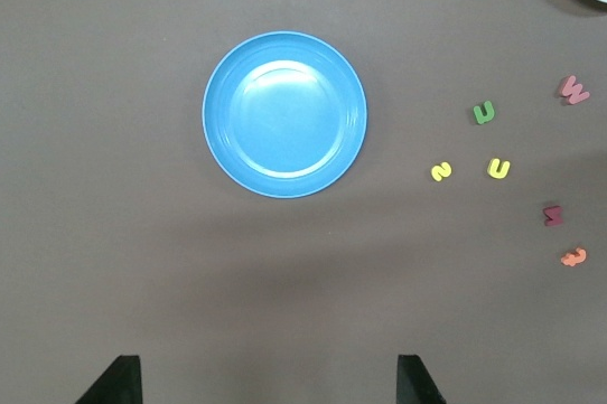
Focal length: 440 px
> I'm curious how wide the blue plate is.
195 millimetres.
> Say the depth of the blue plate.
535 millimetres.
